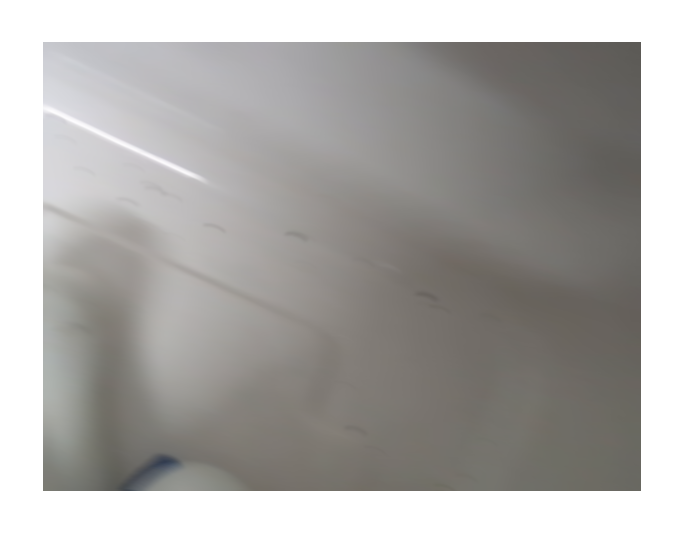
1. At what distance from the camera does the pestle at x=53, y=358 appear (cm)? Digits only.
10.0
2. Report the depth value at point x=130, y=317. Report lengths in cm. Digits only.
10.9
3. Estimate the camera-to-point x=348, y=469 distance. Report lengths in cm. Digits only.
12.4
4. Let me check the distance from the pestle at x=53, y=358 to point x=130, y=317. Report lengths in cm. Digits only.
2.1
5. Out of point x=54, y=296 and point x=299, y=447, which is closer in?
point x=54, y=296
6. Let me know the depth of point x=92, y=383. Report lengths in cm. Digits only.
10.6
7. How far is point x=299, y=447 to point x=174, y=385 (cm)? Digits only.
3.5
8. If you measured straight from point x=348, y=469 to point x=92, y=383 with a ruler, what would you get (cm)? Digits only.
6.8
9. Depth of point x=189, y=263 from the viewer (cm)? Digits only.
11.3
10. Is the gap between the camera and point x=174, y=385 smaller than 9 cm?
nope
